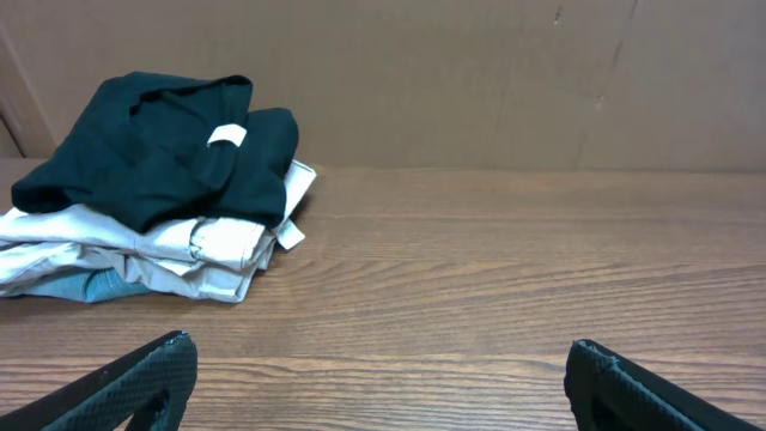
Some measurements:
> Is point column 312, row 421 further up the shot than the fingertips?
no
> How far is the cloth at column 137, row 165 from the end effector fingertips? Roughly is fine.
288 mm
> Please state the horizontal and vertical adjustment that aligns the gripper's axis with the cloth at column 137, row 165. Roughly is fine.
left: 191 mm; down: 23 mm
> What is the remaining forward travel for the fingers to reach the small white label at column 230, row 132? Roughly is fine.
312 mm
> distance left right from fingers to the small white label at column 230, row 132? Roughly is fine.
left: 153 mm
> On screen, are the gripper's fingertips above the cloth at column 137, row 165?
no
